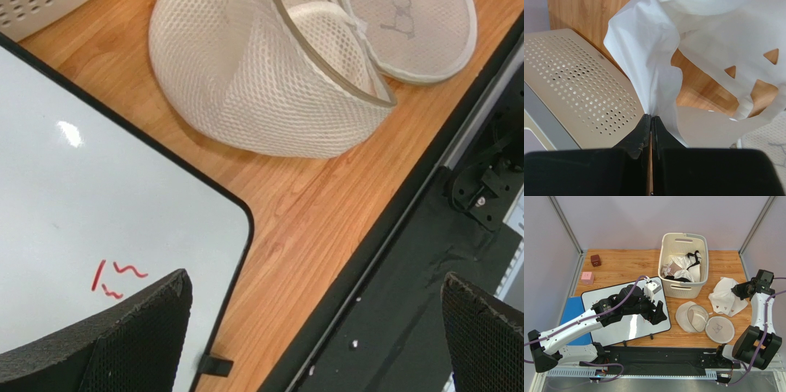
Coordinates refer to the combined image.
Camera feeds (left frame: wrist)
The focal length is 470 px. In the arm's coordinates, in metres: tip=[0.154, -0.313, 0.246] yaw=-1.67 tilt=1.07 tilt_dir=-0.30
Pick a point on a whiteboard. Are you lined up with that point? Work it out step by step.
Whiteboard: at (10, 175)
Going straight down, the gripper lands at: (219, 291)
Offset right in the image: about -0.116 m
Offset up in the image: about 0.052 m
Image right, in the arm's axes = (cos(yaw), sin(yaw)) = (cos(-1.67), sin(-1.67)) = (-0.099, -0.995)
Image up, in the arm's axes = (-sin(yaw), cos(yaw)) = (0.995, -0.099)
Move = offset right * image right + offset up * image up = -0.116 * (-0.099, -0.995) + 0.052 * (0.995, -0.099) = (0.063, 0.110) m
Target = tip + move = (0.154, -0.313) + (0.063, 0.110) = (0.217, -0.203) m
Length of the move = sqrt(0.063^2 + 0.110^2) = 0.127 m
Lined up (within 0.02 m)? 0.127 >= 0.02, so no
